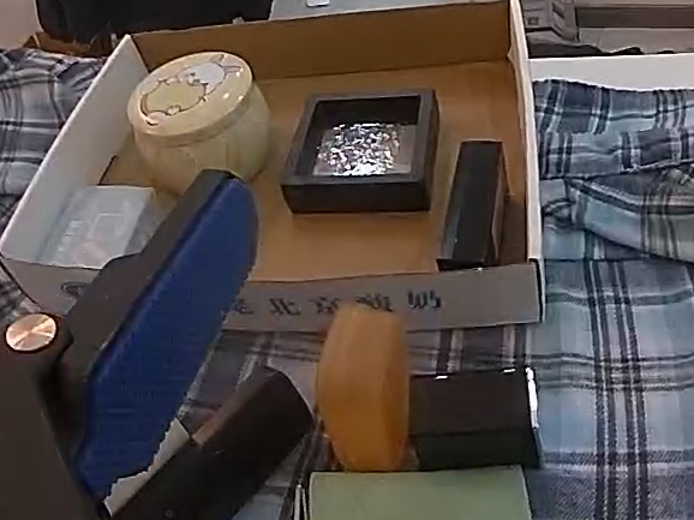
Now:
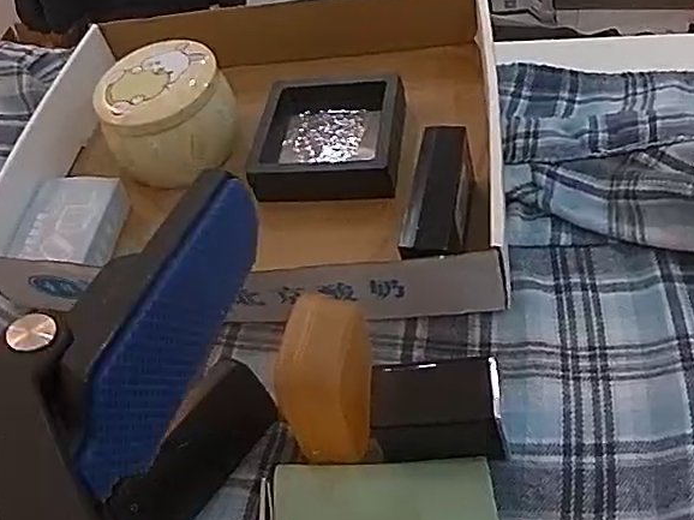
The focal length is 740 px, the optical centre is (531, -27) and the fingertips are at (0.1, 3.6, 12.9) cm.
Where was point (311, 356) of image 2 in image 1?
[349, 366]
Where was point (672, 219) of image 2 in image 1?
out of view
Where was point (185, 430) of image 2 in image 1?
[220, 438]
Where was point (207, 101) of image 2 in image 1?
[242, 113]
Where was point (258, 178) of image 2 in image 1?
[295, 190]
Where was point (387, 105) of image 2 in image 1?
[422, 119]
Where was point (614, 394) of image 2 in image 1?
[646, 404]
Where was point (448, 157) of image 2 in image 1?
[484, 172]
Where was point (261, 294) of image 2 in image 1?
[297, 304]
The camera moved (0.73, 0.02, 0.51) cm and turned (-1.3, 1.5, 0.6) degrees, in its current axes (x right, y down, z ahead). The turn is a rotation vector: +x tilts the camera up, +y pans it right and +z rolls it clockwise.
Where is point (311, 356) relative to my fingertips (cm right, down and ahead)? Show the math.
In image 1: (349, 366)
Lens distortion: too large to triangulate
Depth ≈ 18.5 cm
Right of the camera ≈ -6.3 cm
Down from the camera ≈ 11.0 cm
Offset = (right, down, depth) − fingertips = (-6.3, 11.0, 18.5) − (0.1, 3.6, 12.9) = (-6.4, 7.4, 5.6) cm
Between the fingers? no
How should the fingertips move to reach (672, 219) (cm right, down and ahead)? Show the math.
In image 1: out of view, so can't triangulate
Depth ≈ 28.8 cm
Right of the camera ≈ 5.8 cm
Down from the camera ≈ 10.1 cm
Offset = (right, down, depth) − fingertips = (5.8, 10.1, 28.8) − (0.1, 3.6, 12.9) = (5.7, 6.5, 15.9) cm
Between the fingers? no
